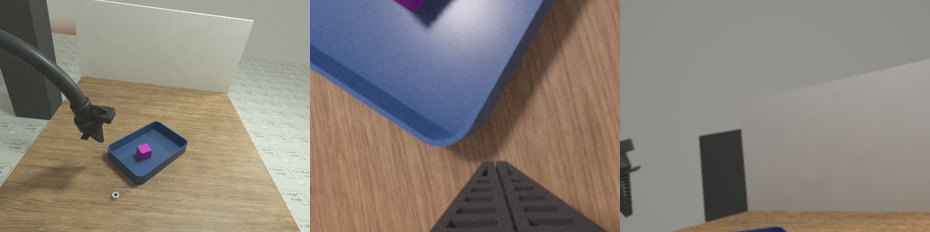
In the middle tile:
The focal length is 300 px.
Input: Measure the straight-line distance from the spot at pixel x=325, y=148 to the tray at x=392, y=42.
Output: 0.110 m.
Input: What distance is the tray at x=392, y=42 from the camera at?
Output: 0.240 m.
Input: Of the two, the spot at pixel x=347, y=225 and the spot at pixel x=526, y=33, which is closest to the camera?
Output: The spot at pixel x=526, y=33.
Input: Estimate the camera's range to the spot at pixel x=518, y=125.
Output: 0.220 m.
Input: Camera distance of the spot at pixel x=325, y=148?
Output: 0.265 m.
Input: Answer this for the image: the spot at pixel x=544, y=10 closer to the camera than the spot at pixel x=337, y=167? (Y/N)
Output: Y.
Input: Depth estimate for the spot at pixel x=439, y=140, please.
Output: 0.189 m.
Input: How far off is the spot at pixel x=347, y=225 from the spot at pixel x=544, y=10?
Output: 0.231 m.
